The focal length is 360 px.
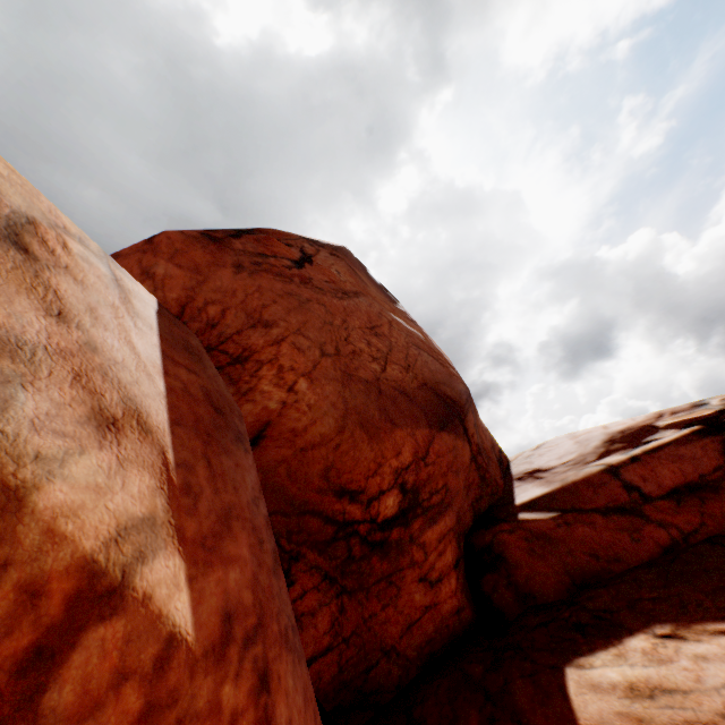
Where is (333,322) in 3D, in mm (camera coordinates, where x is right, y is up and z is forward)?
(-704, 980, 8836)

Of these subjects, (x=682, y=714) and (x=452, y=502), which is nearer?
(x=682, y=714)

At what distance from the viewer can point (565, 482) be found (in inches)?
379

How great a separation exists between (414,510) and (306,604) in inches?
104

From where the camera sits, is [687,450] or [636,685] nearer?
[636,685]

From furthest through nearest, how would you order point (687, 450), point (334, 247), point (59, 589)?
1. point (334, 247)
2. point (687, 450)
3. point (59, 589)

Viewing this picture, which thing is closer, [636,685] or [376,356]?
[636,685]

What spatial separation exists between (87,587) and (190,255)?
717 centimetres

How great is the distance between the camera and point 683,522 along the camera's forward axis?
809cm

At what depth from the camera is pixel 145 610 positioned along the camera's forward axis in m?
1.79

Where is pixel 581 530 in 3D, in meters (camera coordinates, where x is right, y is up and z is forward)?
(5.04, -3.86, 8.33)

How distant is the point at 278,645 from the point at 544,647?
227 inches

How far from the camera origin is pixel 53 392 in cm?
183

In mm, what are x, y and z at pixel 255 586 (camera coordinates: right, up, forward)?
(-881, -1842, 2984)

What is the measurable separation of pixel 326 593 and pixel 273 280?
651 centimetres

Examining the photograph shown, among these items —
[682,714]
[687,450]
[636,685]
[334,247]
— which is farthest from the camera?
[334,247]

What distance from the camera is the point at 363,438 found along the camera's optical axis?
716 centimetres

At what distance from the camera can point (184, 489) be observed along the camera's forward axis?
259 cm

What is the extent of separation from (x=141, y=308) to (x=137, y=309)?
0.08m

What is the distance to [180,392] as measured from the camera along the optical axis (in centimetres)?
323

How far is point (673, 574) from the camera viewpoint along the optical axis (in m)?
7.06

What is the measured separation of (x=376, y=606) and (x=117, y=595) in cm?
676

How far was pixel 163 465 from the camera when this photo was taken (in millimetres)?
2479
